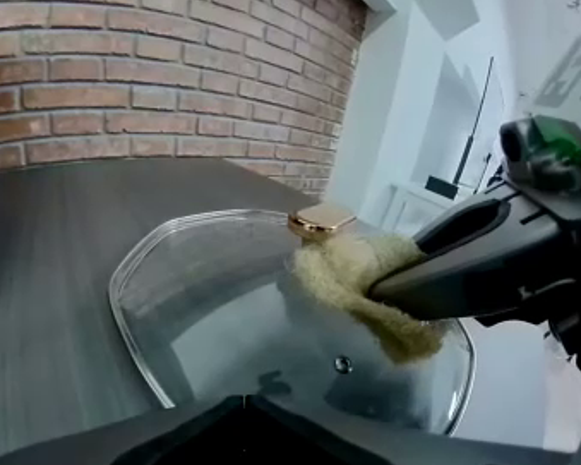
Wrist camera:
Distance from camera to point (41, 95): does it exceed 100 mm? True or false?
True
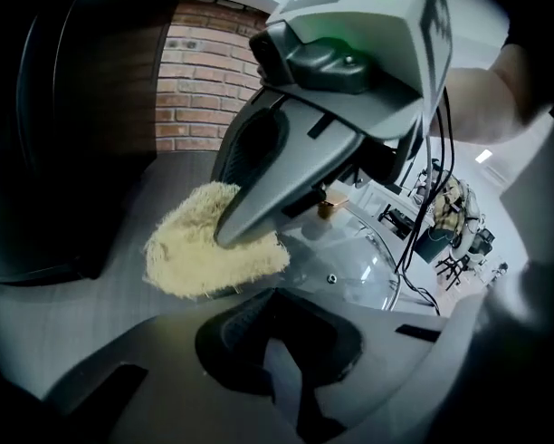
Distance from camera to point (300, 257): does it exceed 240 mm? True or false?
False
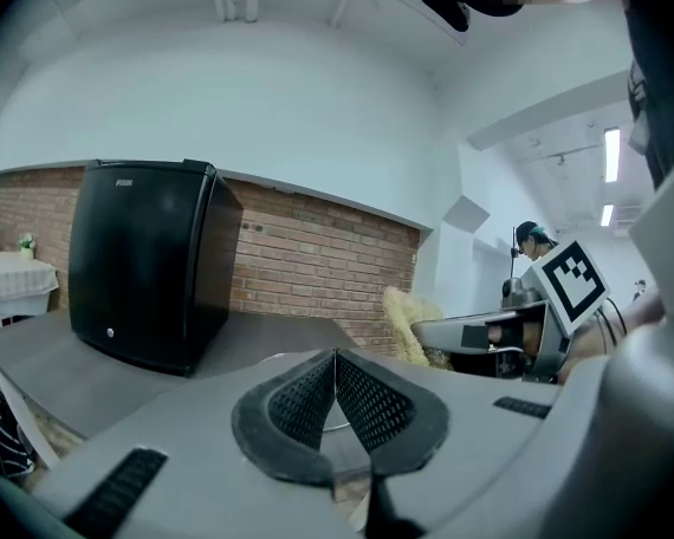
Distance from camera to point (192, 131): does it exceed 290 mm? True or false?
True
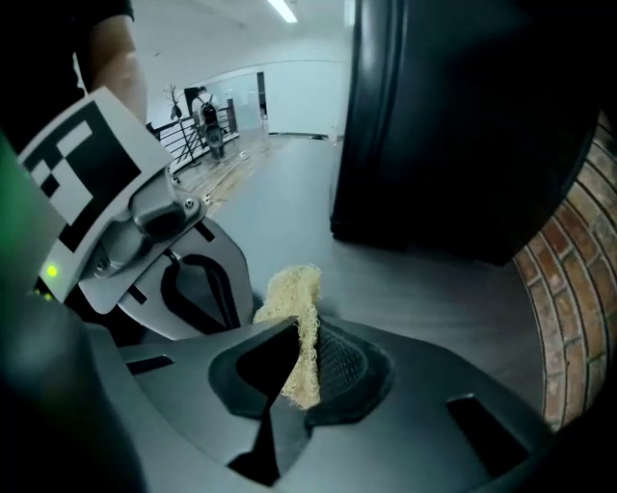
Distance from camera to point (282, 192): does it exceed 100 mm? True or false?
True
